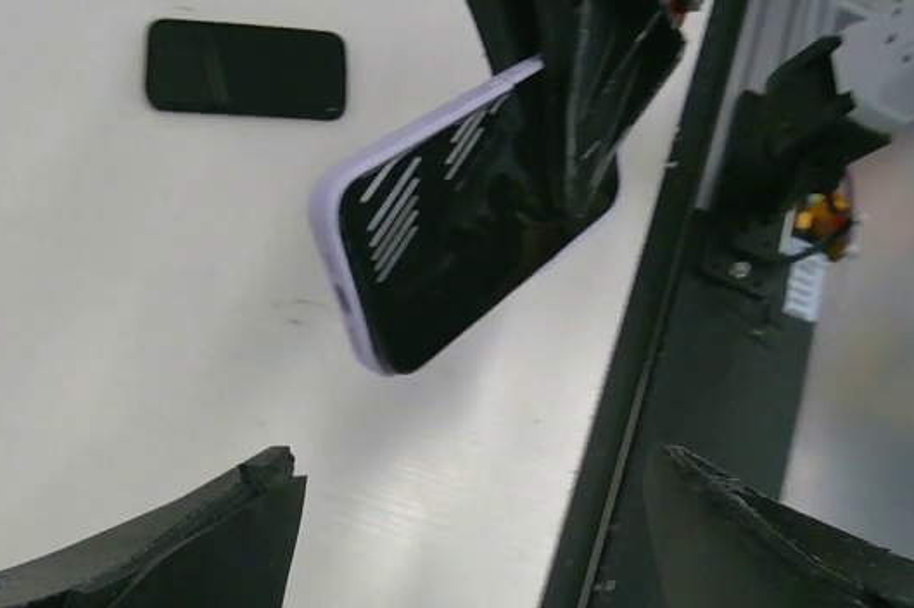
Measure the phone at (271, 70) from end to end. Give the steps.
True size ≈ 14.9 cm
Edges: (147, 63), (346, 75)
Apparent size = √((346 − 147)² + (75 − 63)²) = 199 px
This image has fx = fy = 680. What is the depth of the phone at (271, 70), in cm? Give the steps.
Depth = focal length × true size ÷ apparent size = 680 × 14.9 ÷ 199 = 50.9 cm
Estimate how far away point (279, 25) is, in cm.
55.1
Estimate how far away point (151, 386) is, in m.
0.46
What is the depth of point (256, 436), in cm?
46.5
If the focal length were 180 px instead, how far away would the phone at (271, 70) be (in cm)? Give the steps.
Depth = focal length × true size ÷ apparent size = 180 × 14.9 ÷ 199 = 13.5 cm
